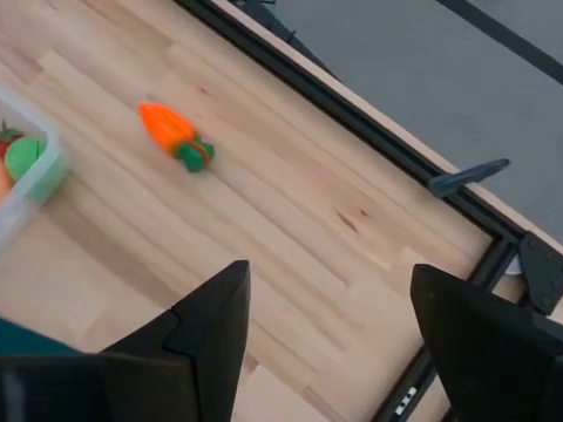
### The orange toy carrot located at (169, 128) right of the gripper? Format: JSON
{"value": false}

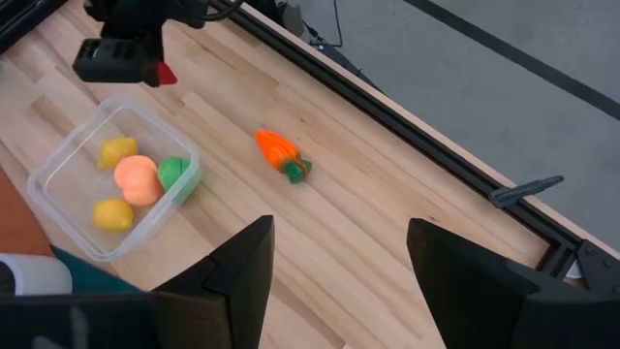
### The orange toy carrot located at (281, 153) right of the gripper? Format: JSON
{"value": false}

